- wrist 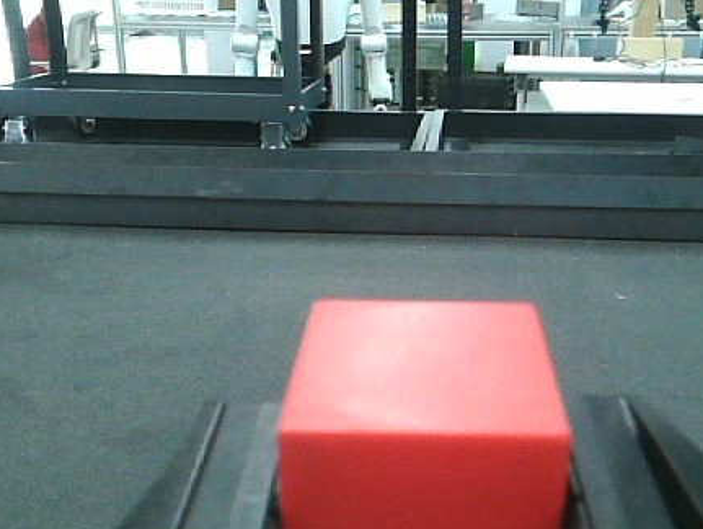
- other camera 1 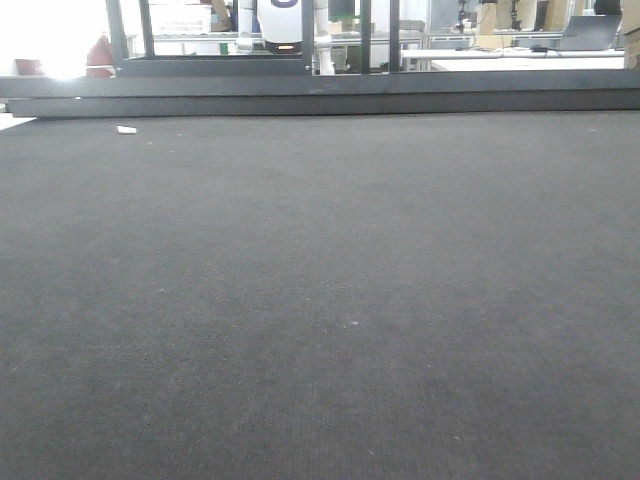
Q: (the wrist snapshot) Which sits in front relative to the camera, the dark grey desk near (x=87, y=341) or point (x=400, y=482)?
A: point (x=400, y=482)
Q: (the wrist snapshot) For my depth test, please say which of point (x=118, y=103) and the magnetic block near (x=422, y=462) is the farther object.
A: point (x=118, y=103)
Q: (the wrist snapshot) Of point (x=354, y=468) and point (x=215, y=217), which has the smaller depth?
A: point (x=354, y=468)
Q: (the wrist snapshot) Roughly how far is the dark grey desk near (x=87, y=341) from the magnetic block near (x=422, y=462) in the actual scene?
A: 67.8 cm
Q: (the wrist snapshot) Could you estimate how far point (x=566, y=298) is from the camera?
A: 78.1 cm
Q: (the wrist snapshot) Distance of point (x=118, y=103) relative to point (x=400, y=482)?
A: 166.7 cm
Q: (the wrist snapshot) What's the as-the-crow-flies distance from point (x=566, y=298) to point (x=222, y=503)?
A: 72.3 cm
